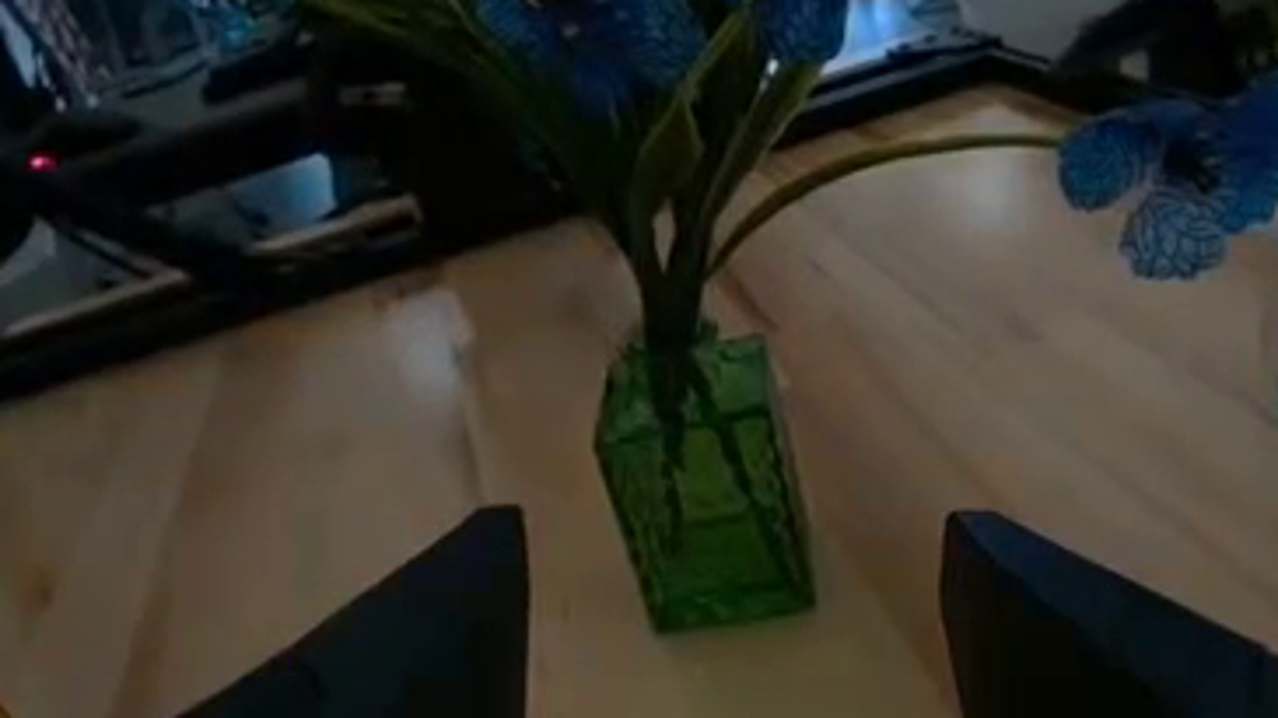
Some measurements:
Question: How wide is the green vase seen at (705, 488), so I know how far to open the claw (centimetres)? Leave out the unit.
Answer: 5.2

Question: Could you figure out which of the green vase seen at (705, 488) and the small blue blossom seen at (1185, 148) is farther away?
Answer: green vase

